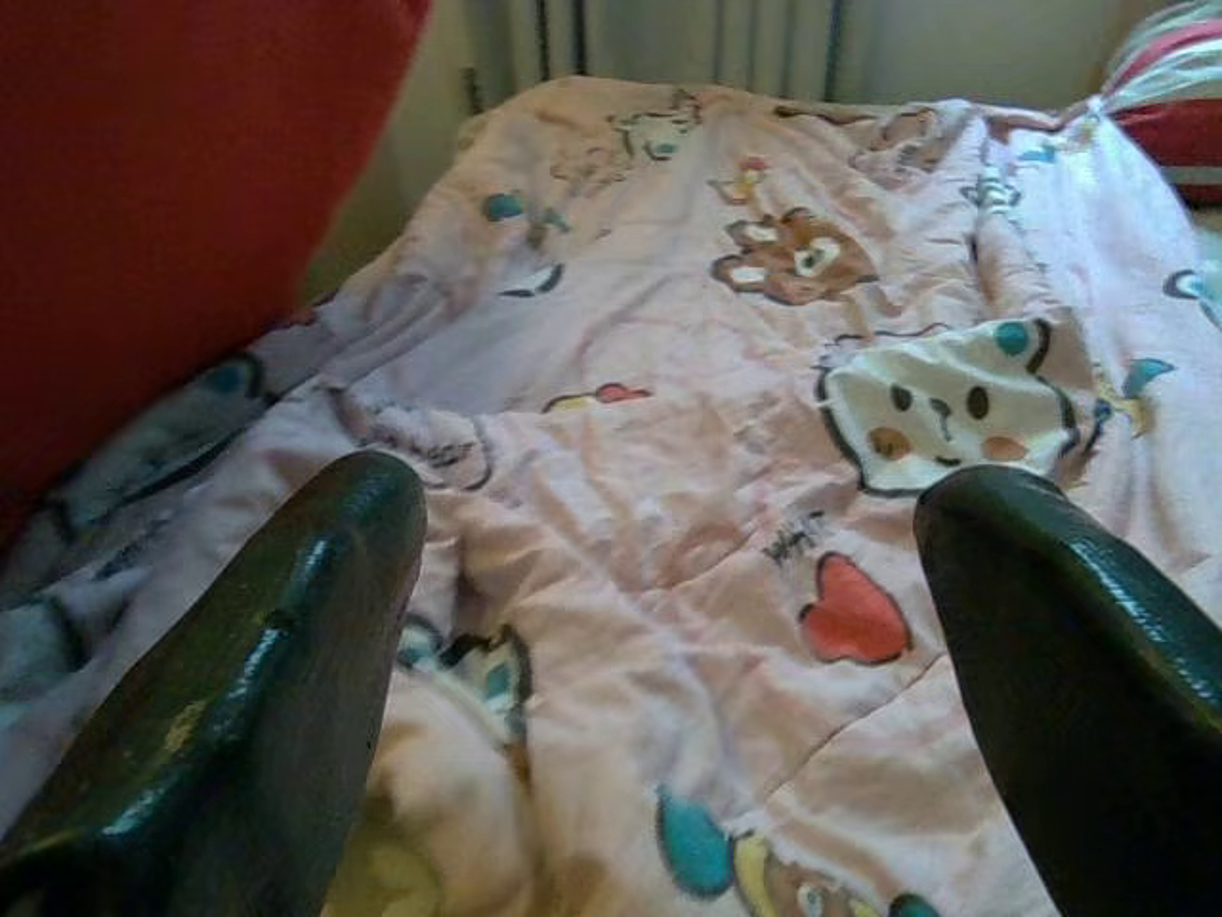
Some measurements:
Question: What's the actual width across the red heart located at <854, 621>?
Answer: It measures about 57 mm.

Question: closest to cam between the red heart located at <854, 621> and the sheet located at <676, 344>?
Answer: Closer: the red heart

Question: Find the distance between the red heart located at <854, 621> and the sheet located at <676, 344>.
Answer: Approximately 344 mm.

